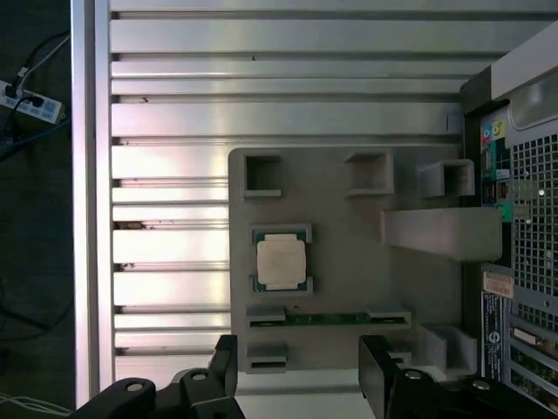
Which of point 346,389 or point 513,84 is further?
point 346,389

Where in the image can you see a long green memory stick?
(328, 318)

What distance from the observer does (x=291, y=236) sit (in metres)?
0.305

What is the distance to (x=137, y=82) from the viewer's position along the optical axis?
0.323 metres

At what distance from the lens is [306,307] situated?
319 millimetres

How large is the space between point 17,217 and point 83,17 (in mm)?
1043

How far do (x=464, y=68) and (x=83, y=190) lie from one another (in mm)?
378

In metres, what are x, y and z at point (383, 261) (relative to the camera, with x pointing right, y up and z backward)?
(0.098, -0.043, -0.320)

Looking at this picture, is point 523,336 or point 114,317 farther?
point 114,317

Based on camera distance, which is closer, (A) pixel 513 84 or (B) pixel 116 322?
(A) pixel 513 84

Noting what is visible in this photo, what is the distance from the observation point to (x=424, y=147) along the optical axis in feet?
1.046

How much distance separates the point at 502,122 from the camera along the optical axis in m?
0.282

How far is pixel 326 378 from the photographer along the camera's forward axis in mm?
326

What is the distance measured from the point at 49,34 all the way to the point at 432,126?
129.6 cm

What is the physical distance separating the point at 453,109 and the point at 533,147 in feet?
0.307

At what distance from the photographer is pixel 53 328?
3.646 ft

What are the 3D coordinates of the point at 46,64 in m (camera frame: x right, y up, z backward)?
(-0.753, 0.490, -1.114)

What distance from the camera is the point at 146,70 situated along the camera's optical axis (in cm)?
32.3
